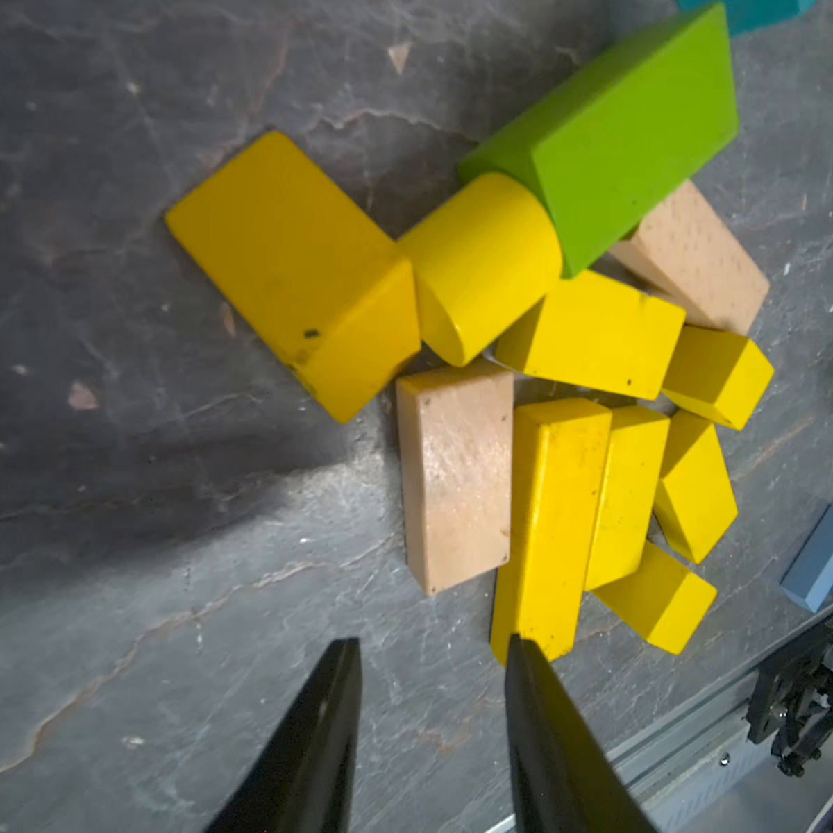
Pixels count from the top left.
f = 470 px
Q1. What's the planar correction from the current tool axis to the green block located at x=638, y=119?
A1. The in-plane displacement from the gripper axis to the green block located at x=638, y=119 amounts to 4.5 cm to the right and 9.4 cm up.

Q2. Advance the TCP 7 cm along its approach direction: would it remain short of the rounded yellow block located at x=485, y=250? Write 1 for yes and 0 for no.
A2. 0

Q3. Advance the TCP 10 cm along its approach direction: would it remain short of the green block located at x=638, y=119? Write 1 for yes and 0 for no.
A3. 0

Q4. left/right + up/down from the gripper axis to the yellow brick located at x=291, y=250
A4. The sideways and vertical offset from the gripper's axis to the yellow brick located at x=291, y=250 is 2.5 cm to the left and 7.3 cm up.

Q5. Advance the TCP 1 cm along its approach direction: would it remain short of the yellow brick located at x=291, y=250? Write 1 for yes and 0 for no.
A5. 1

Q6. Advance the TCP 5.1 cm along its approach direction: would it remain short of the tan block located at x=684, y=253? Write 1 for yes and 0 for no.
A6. 1

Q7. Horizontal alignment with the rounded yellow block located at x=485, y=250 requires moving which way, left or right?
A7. For alignment with the rounded yellow block located at x=485, y=250, the direction of travel is right.

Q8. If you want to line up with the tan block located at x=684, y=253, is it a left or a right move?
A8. To bring the tool in line with the tan block located at x=684, y=253, nudge it right.

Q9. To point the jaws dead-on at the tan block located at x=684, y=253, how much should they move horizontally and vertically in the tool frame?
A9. In the gripper's frame, pointing the fingers straight at the tan block located at x=684, y=253 calls for a shift of 7.7 cm to the right and 6.3 cm up.

